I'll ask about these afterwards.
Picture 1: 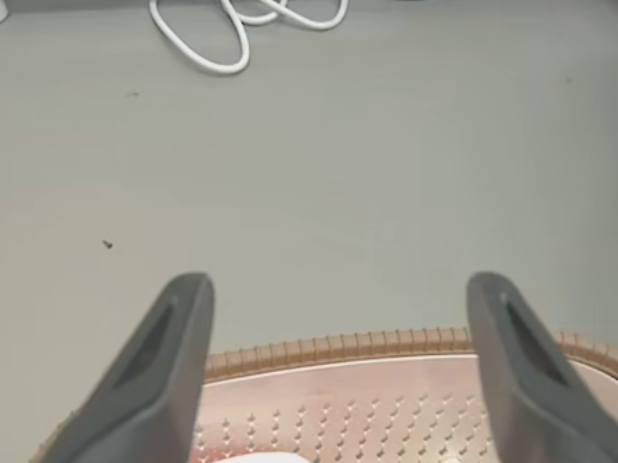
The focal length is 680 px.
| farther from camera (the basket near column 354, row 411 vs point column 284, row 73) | point column 284, row 73 |
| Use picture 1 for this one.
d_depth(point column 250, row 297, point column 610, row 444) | 417 mm |
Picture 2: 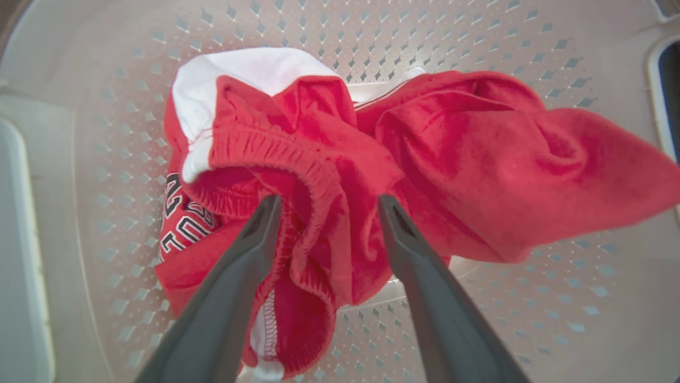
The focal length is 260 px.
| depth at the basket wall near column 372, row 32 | 164 mm |
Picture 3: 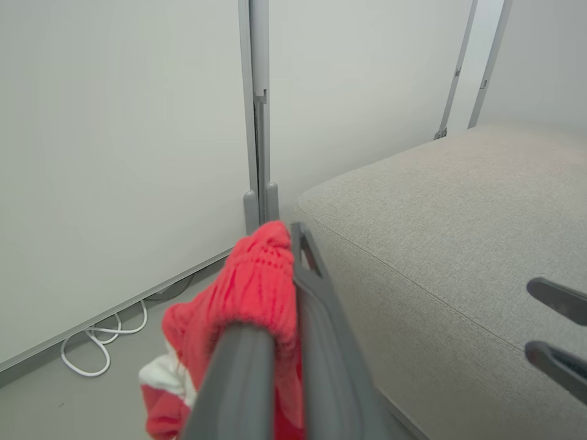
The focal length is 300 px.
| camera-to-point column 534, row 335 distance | 320 mm |
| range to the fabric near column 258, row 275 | 75 mm |
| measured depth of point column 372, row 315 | 448 mm |
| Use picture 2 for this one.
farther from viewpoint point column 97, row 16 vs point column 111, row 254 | point column 111, row 254 |
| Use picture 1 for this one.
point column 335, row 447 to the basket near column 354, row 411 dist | 34 mm |
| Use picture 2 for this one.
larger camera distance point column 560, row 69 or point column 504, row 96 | point column 560, row 69 |
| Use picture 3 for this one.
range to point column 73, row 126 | 494 mm |
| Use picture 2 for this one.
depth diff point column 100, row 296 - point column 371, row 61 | -83 mm |
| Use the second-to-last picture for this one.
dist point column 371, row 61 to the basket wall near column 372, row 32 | 29 mm |
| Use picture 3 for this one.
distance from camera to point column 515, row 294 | 354 mm |
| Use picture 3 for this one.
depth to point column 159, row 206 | 664 mm |
